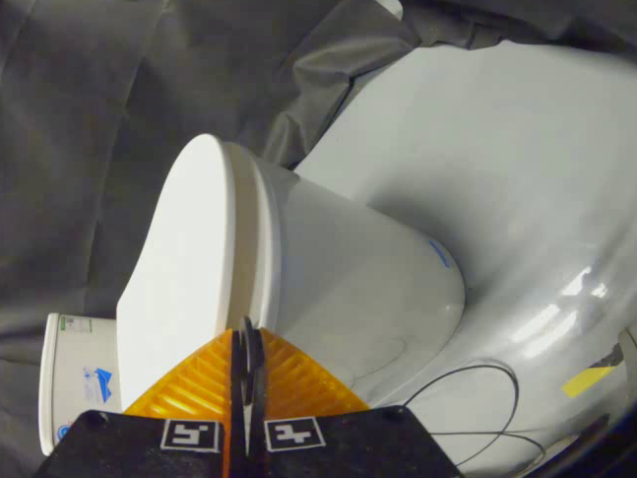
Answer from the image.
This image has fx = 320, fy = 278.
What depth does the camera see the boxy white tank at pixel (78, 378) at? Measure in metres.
0.365 m
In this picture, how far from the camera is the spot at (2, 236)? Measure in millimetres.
631 mm
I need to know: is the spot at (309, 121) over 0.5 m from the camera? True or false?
True
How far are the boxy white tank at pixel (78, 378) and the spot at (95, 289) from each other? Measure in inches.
29.0 in
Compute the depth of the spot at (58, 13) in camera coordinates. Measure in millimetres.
381 mm
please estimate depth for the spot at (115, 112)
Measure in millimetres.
678 mm
